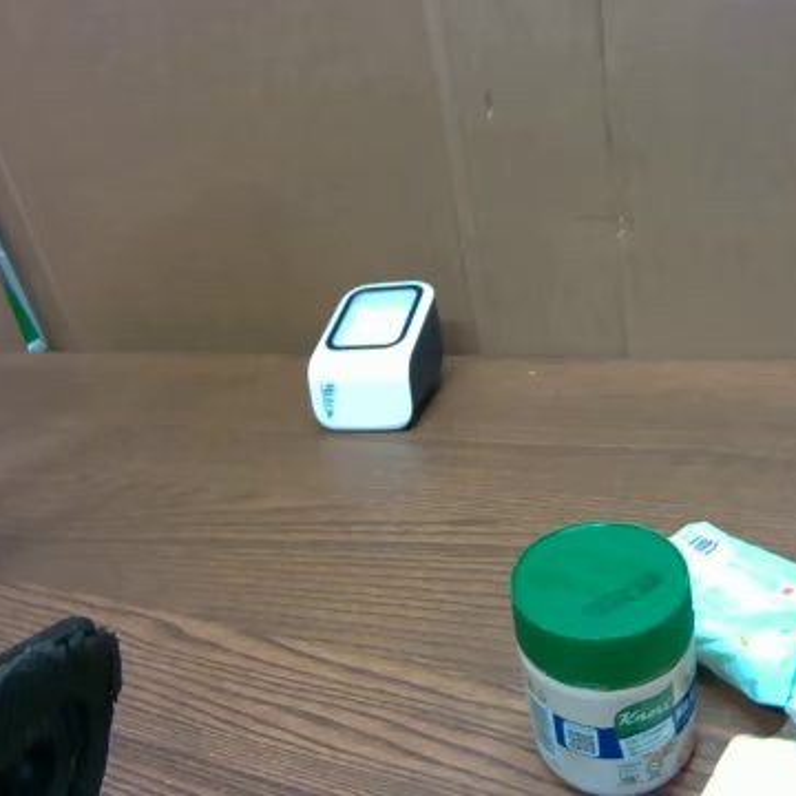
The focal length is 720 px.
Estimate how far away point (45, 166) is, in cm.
85.5
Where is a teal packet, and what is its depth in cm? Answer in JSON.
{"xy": [755, 589], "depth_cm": 32.5}
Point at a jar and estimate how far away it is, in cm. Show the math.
Location: (604, 611)
Opposite edges: (524, 668), (693, 648)
Span in pixels = √((693 - 524)² + (668 - 648)²) = 170 px
Real span ≈ 6.0 cm
Distance from the camera = focal length × real span / span in pixels = 720 × 6.0 / 170 = 25.4 cm
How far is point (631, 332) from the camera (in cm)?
63.5
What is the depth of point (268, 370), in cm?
75.6
